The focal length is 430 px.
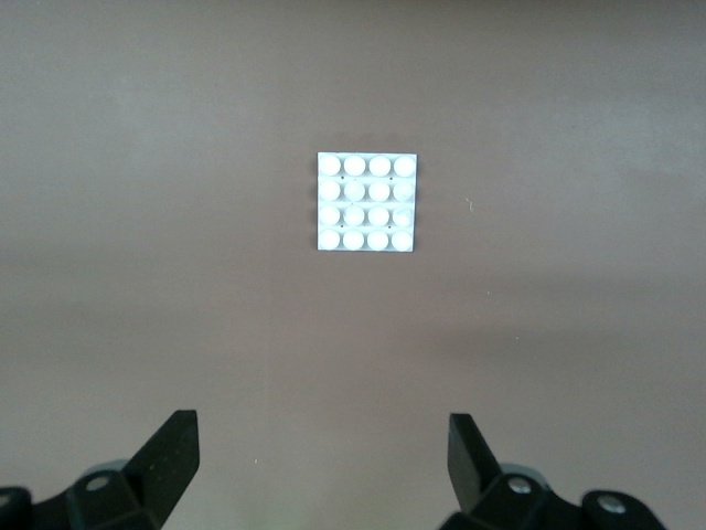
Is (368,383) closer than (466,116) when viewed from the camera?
No

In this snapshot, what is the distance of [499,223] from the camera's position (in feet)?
1.874

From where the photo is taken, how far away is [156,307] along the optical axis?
0.599m

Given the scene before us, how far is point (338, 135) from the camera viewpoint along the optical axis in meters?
0.551

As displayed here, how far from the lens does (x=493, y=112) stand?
1.781ft

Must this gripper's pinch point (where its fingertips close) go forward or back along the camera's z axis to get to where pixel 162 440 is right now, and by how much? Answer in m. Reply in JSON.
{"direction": "back", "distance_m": 0.039}

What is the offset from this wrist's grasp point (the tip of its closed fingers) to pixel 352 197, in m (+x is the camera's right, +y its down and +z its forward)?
(0.006, -0.151, 0.397)

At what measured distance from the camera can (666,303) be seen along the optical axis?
59.0 cm

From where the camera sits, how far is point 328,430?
0.635m

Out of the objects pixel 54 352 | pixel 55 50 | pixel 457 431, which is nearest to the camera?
pixel 457 431

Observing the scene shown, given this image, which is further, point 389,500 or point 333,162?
point 389,500

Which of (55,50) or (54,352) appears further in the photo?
(54,352)

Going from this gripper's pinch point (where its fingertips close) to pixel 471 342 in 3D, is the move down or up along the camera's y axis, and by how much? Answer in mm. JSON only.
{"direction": "down", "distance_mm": 48}

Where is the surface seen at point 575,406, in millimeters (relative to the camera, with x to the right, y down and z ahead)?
(322, 206, 622)

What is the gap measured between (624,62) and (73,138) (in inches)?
28.06

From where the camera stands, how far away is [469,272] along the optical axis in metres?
0.585

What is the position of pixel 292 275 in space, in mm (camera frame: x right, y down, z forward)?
(-87, 12, 588)

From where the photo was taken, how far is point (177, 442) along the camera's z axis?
5.22 inches

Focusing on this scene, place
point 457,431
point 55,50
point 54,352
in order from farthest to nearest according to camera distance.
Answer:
point 54,352 > point 55,50 > point 457,431

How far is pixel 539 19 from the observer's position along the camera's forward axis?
0.521 meters

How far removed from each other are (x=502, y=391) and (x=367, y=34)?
1.697ft

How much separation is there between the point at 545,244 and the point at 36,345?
73.4 centimetres

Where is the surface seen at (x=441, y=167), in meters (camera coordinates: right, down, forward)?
(0.112, -0.130, 0.557)

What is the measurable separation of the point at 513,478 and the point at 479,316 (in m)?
0.512

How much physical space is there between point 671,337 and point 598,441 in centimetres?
18.4

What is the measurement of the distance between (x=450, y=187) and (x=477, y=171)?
3.9 centimetres

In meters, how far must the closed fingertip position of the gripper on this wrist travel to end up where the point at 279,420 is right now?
0.508
